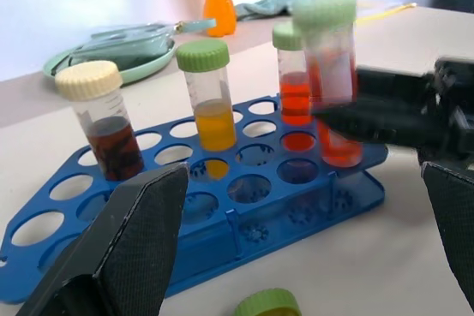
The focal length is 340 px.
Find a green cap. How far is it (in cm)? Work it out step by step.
Position in the image: (207, 55)
Edges: (176, 60), (228, 51)
Span in pixels = sqrt((228 - 176)**2 + (60 - 51)**2) = 53 px
Physical span ~ 3.3 cm
Depth = focal length * physical span / span in pixels = 340 * 3.3 / 53 = 21.2 cm
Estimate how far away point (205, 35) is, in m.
0.659
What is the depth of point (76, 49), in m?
0.555
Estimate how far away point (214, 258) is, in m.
0.207
